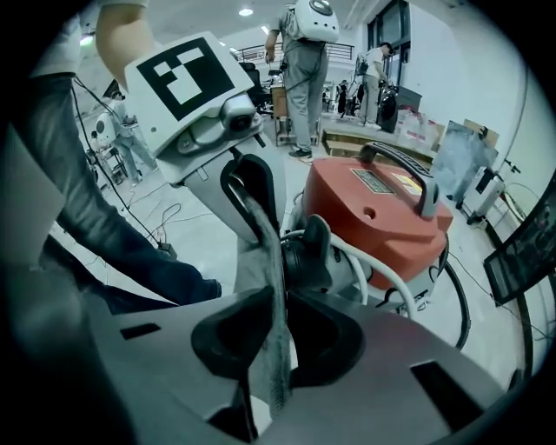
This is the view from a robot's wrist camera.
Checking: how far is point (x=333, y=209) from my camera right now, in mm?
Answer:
That's 125 mm.
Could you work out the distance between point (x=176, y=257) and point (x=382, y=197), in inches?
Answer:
My estimate is 33.4 in.
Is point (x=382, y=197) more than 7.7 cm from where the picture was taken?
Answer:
yep
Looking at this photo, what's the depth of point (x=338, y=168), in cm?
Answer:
Roughly 16.1 cm.
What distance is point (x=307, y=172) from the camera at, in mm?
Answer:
It's about 1067 mm away.
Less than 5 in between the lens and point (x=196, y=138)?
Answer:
yep
